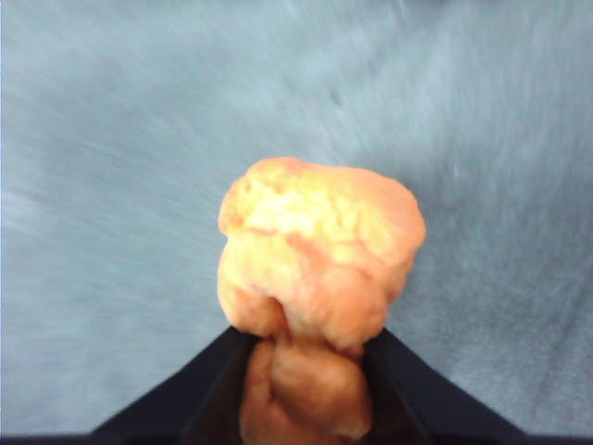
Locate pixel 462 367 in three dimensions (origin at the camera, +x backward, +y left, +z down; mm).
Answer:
(-166, -63, 58)

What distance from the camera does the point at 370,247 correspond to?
93 millimetres

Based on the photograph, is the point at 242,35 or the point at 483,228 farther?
the point at 242,35

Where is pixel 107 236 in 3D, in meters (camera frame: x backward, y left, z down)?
(-0.204, 0.096, 0.008)

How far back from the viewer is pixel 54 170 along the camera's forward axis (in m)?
0.218

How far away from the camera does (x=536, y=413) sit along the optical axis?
0.158 meters

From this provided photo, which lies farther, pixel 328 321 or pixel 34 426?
pixel 34 426

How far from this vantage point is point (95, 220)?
0.207 metres

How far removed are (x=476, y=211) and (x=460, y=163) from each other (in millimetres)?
23

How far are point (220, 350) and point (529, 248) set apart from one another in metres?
0.138

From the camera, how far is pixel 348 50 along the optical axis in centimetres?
20.7

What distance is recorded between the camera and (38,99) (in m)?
0.230

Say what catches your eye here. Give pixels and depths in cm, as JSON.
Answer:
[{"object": "bread", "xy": [320, 251], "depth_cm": 9.1}]

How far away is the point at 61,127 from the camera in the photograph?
22.3 cm

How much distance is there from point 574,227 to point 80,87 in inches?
9.84

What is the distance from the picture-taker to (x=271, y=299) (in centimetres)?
9.3

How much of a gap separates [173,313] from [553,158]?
0.591 feet

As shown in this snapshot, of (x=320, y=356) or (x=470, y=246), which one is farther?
(x=470, y=246)
